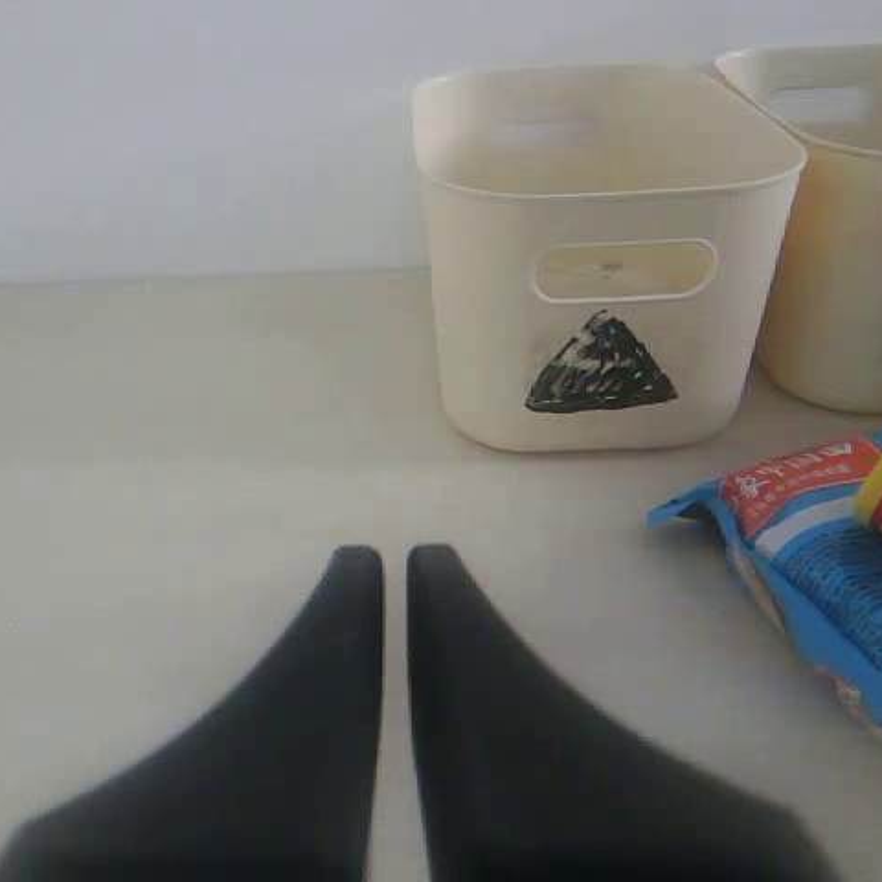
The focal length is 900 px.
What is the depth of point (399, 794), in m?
0.30
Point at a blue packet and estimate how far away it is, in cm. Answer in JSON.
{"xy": [862, 587], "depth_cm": 30.8}
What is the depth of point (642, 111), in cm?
58.1
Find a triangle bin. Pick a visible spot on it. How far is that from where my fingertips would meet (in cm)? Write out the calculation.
Where the fingertips would meet: at (411, 640), depth ≈ 12.0 cm
Triangle bin: at (605, 239), depth ≈ 38.3 cm
Forward = object depth - fingertip depth = 38.3 - 12.0 = 26.3 cm
Right of the fingertips ≈ 8.6 cm
Down from the fingertips ≈ -9.9 cm
Total distance = √(forward² + right² + down²) = √(26.3² + 8.6² + (-9.9)²) = 29.4 cm
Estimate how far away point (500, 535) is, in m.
0.41
